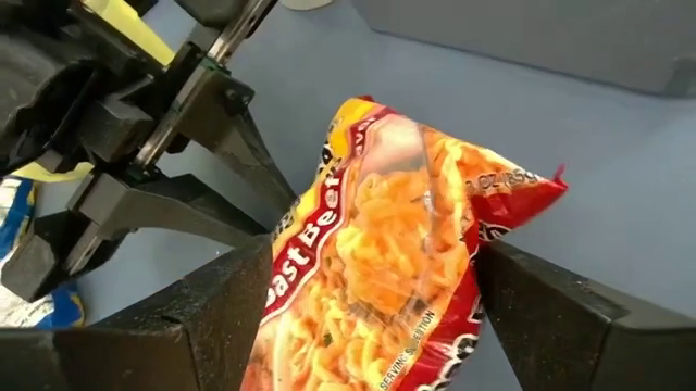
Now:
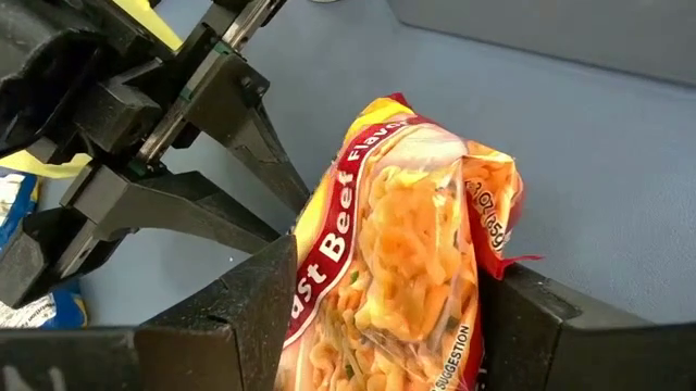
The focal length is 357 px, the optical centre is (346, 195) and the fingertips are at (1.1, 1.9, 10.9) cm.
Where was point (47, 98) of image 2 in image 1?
[52, 116]
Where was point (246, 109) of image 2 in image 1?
[230, 118]
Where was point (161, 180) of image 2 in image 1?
[157, 184]
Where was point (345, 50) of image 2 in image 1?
[321, 55]
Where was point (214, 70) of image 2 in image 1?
[200, 85]
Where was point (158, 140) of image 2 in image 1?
[153, 148]
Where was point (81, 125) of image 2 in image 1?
[83, 138]
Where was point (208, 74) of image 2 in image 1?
[194, 88]
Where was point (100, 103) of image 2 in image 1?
[99, 119]
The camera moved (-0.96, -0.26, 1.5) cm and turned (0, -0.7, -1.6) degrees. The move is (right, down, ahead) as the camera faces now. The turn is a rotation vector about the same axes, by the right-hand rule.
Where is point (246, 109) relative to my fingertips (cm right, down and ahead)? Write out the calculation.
Match in image 1: (230, 118)
Lens distortion: small
Without the rotation = (230, 118) rotated by (0, 0.7, 1.6) degrees = (237, 115)
Disparity in x = 237 - 246 = -9 px, too small to triangulate
Depth by eye ≈ 14.0 cm
Right of the camera = (x - centre x) * depth / focal length = (246 - 346) * 14.0 / 357 = -3.9 cm
Down from the camera = (y - centre y) * depth / focal length = (109 - 195) * 14.0 / 357 = -3.4 cm
From the fingertips = (right, down, depth) - fingertips = (-3.9, -3.4, 14.0) - (1.1, 1.9, 10.9) = (-5.0, -5.3, 3.1) cm
Between the fingers? no
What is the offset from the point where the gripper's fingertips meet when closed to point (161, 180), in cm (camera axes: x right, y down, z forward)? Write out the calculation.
Match in image 1: (157, 184)
Lens distortion: small
Without the rotation = (157, 184) rotated by (0, 0.7, 1.6) degrees = (163, 179)
Disparity in x = 163 - 161 = 2 px, too small to triangulate
Depth by eye ≈ 14.6 cm
Right of the camera = (x - centre x) * depth / focal length = (161 - 346) * 14.6 / 357 = -7.6 cm
Down from the camera = (y - centre y) * depth / focal length = (180 - 195) * 14.6 / 357 = -0.6 cm
From the fingertips = (right, down, depth) - fingertips = (-7.6, -0.6, 14.6) - (1.1, 1.9, 10.9) = (-8.7, -2.5, 3.7) cm
Between the fingers? no
